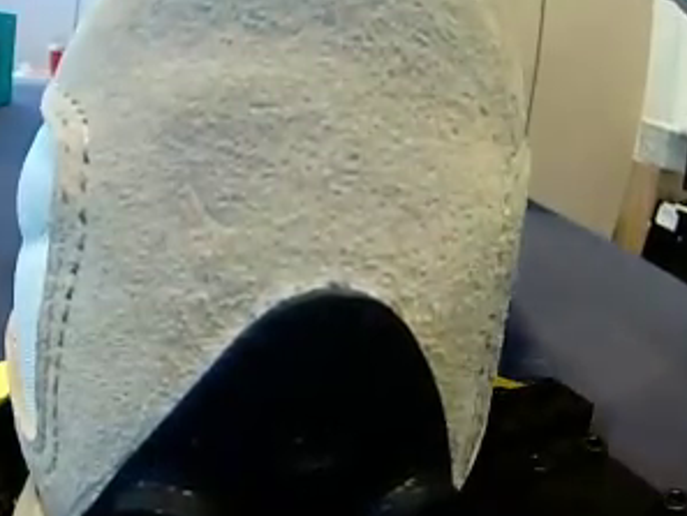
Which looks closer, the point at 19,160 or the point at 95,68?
the point at 95,68

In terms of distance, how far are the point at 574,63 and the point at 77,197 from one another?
9.165ft

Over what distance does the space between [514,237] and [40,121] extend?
0.59 meters

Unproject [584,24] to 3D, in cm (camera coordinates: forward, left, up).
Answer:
(222.7, -138.5, 116.3)

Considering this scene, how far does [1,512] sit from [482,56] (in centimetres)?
10.7

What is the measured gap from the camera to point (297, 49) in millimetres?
57

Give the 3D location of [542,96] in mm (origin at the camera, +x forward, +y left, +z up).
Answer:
(2353, -1091, 792)

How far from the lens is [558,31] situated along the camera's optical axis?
222.1 centimetres

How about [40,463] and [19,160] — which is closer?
[40,463]

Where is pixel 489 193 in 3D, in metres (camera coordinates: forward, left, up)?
(0.068, -0.021, 0.008)

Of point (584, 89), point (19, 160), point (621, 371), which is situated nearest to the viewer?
point (621, 371)

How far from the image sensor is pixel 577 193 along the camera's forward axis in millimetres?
2622

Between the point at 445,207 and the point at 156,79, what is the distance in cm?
4.1

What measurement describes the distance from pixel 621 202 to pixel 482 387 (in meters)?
3.16

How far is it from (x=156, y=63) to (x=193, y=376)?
0.129 feet

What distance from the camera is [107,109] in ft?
0.18

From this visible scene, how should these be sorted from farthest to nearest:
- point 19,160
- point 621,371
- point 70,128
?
point 19,160
point 621,371
point 70,128

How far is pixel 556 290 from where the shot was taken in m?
0.28

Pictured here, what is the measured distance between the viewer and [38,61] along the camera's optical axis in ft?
6.32

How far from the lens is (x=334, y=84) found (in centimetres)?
5.8

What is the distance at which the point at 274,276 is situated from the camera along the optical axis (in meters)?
0.06

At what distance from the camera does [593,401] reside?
17.4cm

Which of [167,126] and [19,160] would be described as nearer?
[167,126]
